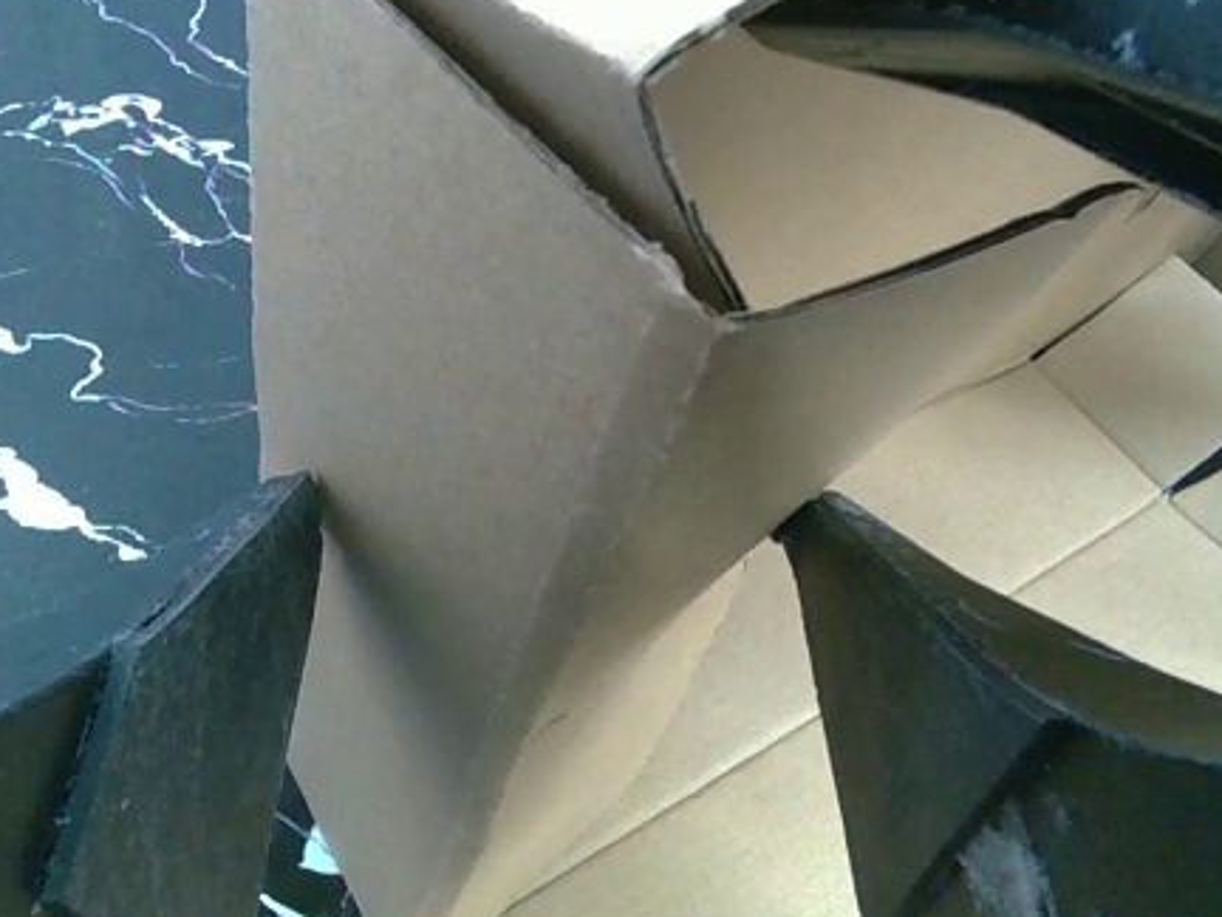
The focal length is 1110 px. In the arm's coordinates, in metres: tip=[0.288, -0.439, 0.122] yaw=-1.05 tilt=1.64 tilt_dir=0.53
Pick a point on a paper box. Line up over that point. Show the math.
Paper box: at (609, 270)
Going straight down, the gripper lands at: (564, 521)
Offset right in the picture ~ -0.009 m (as if seen from straight overhead; perspective puts the point's pixel right of the landing spot)
Offset up in the picture ~ -0.027 m (as if seen from straight overhead; perspective puts the point's pixel above the landing spot)
Picture right, in the arm's axes = (cos(yaw), sin(yaw)) = (cos(-1.05), sin(-1.05)) = (0.498, -0.867)
Picture up, in the arm's axes = (-sin(yaw), cos(yaw)) = (0.867, 0.498)
Move = offset right * picture right + offset up * picture up = -0.009 * (0.498, -0.867) + (-0.027) * (0.867, 0.498) = (-0.028, -0.006) m
Target = tip + move = (0.288, -0.439) + (-0.028, -0.006) = (0.260, -0.445) m
Distance to move = sqrt((-0.028)**2 + (-0.006)**2) = 0.029 m
Already lined up (within 0.02 m)? 0.029 >= 0.02, so no
